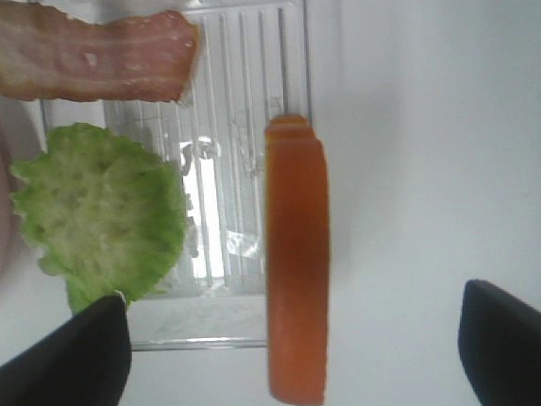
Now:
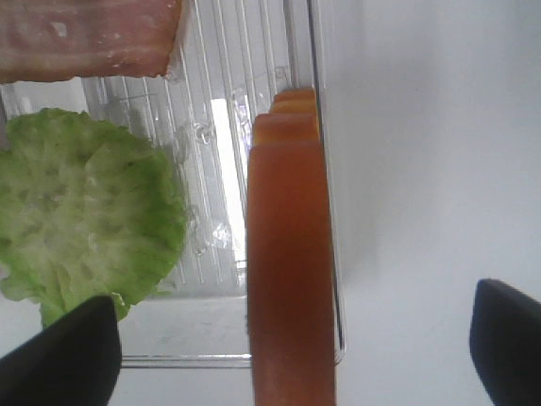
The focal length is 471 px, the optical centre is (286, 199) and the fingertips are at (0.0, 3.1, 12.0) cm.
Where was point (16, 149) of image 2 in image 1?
[52, 154]
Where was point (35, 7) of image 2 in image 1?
[74, 39]
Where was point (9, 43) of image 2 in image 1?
[54, 67]
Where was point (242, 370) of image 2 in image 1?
[234, 350]
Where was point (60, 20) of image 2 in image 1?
[92, 52]
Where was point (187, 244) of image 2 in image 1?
[185, 247]
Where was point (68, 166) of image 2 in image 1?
[90, 173]
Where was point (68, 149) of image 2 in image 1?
[91, 158]
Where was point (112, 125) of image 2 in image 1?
[129, 140]
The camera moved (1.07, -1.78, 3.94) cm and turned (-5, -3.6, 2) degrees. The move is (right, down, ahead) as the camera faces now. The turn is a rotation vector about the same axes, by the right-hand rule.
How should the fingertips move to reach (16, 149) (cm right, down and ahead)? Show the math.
Match in image 1: (52, 154)
Lens distortion: small
Corrected for the turn = (52, 154) rotated by (5, 3.6, -2) degrees = (83, 122)
Parallax in x = 83 − 16 = 67 px
Pixels from centre = 83 − 286 = -203 px
Depth = (focal length × move right − pixels from centre × move ahead) ÷ parallax = (471 × 1.07 − (-203) × 3.94) ÷ 67 = (503.97 − (-799.82)) ÷ 67 = 1303.79 ÷ 67 = 19.5 cm
Right of the camera = (x − centre x) × depth ÷ focal length = (16 − 286) × 19.5 ÷ 471 = -11.2 cm
Down from the camera = (y − centre y) × depth ÷ focal length = (149 − 199) × 19.5 ÷ 471 = -2.1 cm
Offset = (right, down, depth) − fingertips = (-11.2, -2.1, 19.5) − (0.0, 3.1, 12.0) = (-11.2, -5.2, 7.5) cm
Would the fingertips close on that exact spot? no
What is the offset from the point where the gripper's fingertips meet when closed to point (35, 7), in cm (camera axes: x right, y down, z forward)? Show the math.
Match in image 1: (74, 39)
Lens distortion: small
Corrected for the turn = (74, 39) rotated by (5, 3.6, -2) degrees = (96, 4)
Parallax in x = 96 − 35 = 61 px
Pixels from centre = 96 − 286 = -190 px
Depth = (focal length × move right − pixels from centre × move ahead) ÷ parallax = (471 × 1.07 − (-190) × 3.94) ÷ 61 = (503.97 − (-748.6)) ÷ 61 = 1252.57 ÷ 61 = 20.5 cm
Right of the camera = (x − centre x) × depth ÷ focal length = (35 − 286) × 20.5 ÷ 471 = -10.9 cm
Down from the camera = (y − centre y) × depth ÷ focal length = (7 − 199) × 20.5 ÷ 471 = -8.4 cm
Offset = (right, down, depth) − fingertips = (-10.9, -8.4, 20.5) − (0.0, 3.1, 12.0) = (-10.9, -11.5, 8.5) cm
Would the fingertips close on that exact spot? no
